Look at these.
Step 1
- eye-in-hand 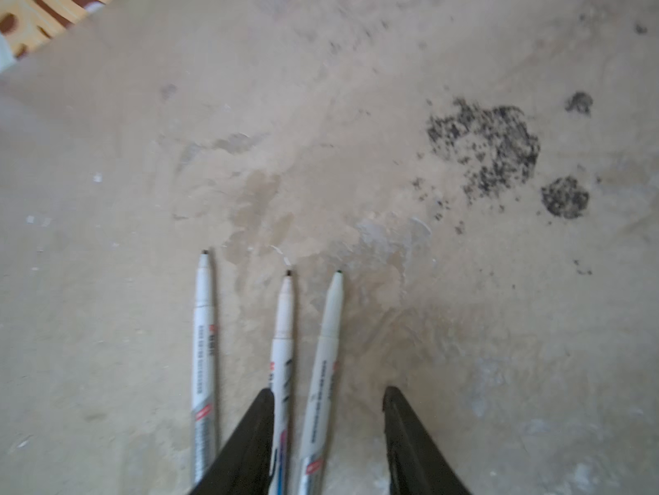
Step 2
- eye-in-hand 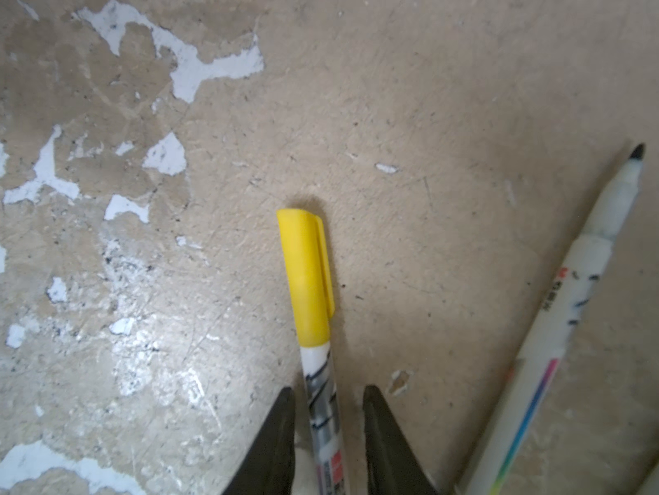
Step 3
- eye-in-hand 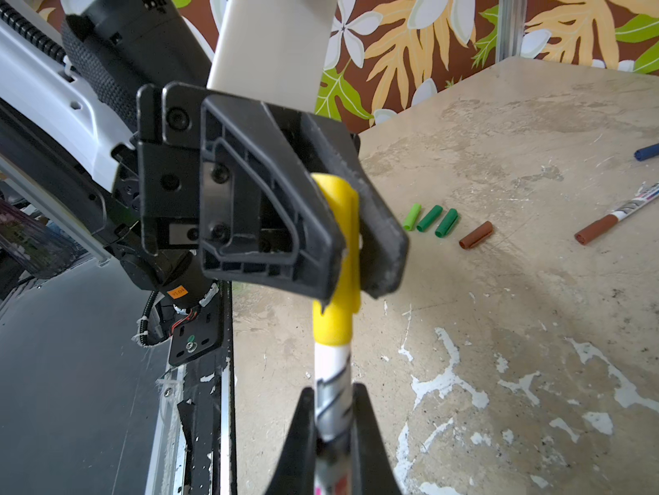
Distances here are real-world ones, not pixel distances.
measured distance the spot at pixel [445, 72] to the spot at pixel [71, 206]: 29 inches.
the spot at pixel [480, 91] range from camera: 22 inches.
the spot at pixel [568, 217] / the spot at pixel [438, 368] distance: 9 inches.
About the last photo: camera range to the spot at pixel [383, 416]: 10 inches.
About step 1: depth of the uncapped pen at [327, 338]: 5 inches.
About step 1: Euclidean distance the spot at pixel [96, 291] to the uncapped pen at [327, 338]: 7 inches.
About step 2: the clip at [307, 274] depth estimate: 3 inches.
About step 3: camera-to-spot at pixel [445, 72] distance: 26 inches.
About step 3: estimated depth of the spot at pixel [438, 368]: 10 inches.
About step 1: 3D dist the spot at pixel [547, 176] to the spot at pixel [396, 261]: 3 inches.
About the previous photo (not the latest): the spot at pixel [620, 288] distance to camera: 4 inches.
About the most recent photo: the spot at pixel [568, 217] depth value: 12 inches.
